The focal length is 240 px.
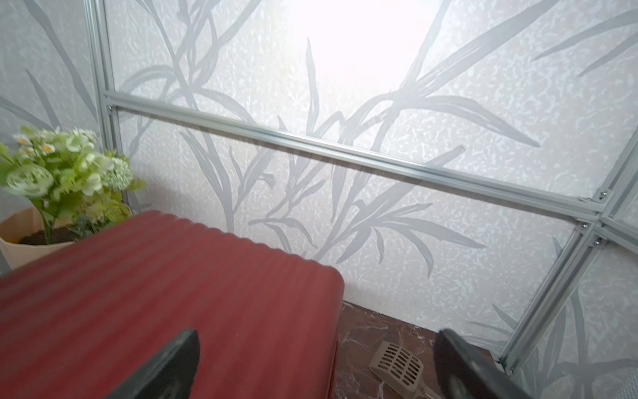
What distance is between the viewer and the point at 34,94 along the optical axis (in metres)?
0.55

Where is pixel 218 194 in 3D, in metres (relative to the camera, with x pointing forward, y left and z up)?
(0.707, 0.296, 0.013)

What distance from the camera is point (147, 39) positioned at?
61.4cm

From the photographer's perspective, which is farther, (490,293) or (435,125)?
(490,293)

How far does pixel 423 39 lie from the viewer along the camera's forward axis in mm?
488

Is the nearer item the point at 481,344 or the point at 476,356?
the point at 476,356

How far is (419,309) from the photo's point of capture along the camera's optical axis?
0.66m

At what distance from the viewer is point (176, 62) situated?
0.62m

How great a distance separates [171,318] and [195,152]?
524mm

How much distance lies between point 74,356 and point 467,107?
67.5 centimetres

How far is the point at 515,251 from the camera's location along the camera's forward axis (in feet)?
1.85

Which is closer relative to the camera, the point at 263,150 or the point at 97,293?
the point at 97,293

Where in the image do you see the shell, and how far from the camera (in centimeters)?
(145, 301), 27.2 centimeters

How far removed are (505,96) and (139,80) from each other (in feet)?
2.90

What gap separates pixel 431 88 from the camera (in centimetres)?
50.9

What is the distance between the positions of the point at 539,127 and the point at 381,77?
324mm

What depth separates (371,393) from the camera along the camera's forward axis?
18.56 inches

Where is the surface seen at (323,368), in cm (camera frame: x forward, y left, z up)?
(24.7, -0.5, -16.2)
